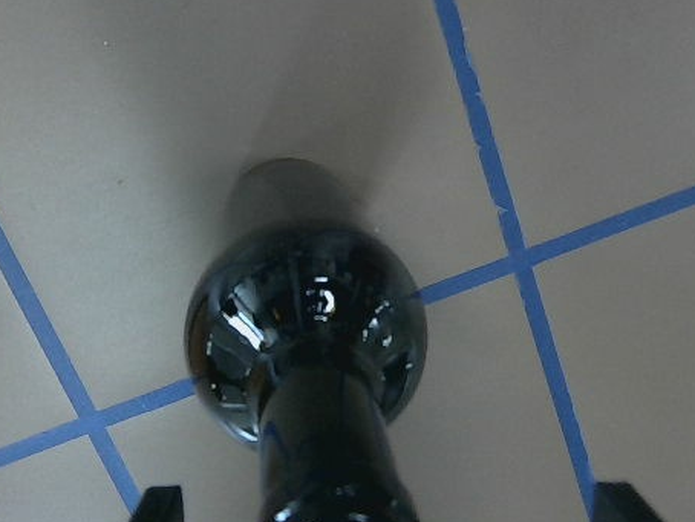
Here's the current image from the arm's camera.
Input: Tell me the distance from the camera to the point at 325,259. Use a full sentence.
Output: From the look of it, the point at 325,259 is 19.7 centimeters from the camera.
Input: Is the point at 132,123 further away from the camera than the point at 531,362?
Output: nope
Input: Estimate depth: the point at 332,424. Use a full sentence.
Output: The range from the camera to the point at 332,424 is 14.3 centimeters.
